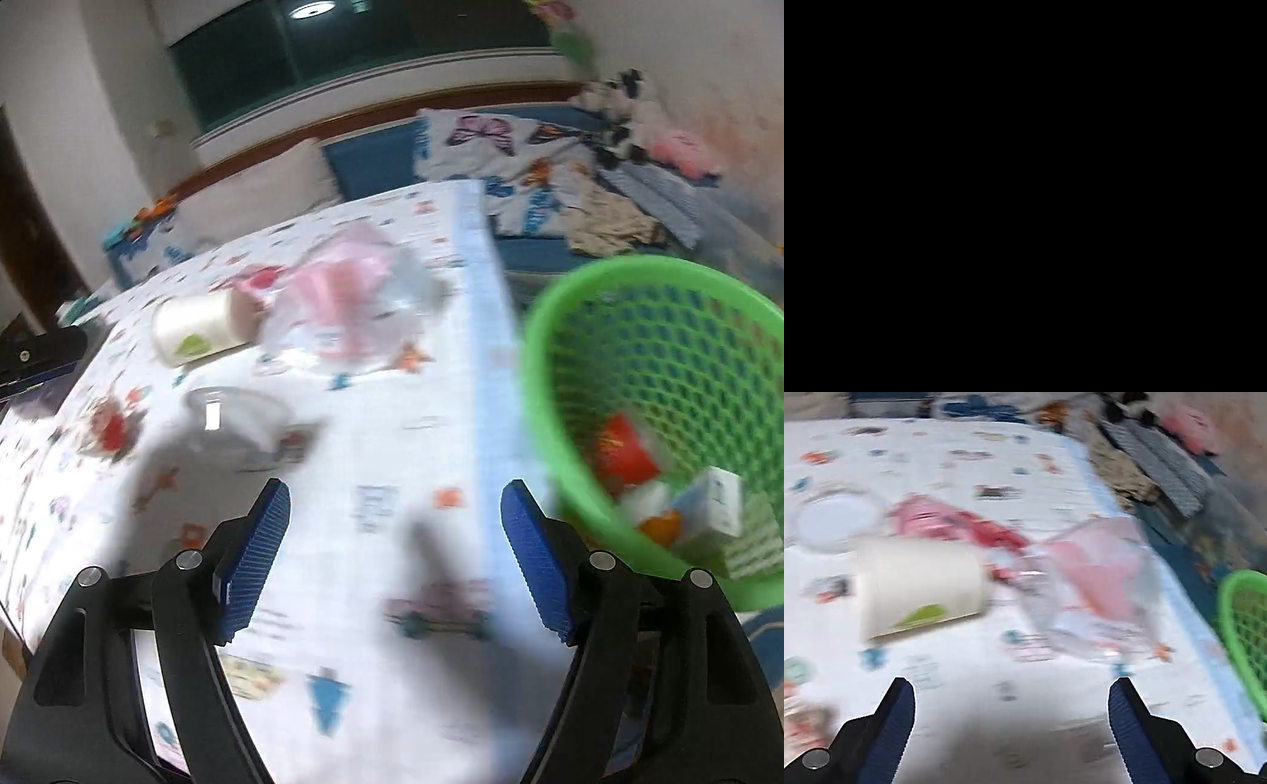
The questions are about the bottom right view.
Query: Let me check the distance from the spot at (935, 447) to the paper cup seen at (920, 581).
1) 7.2 centimetres
2) 29.3 centimetres
3) 14.6 centimetres
Result: 2
Query: How far off is the spot at (1265, 551) from the spot at (1076, 406)?
1) 120.1 centimetres
2) 76.9 centimetres
Result: 2
Query: Please determine whether the spot at (1189, 537) is closer to the camera than the paper cup seen at (920, 581).
1) Yes
2) No
Result: 2
Query: In the actual world, the spot at (1189, 537) is how far from the spot at (945, 513)?
1) 31.9 centimetres
2) 151.6 centimetres
3) 53.6 centimetres
4) 90.2 centimetres
Result: 4
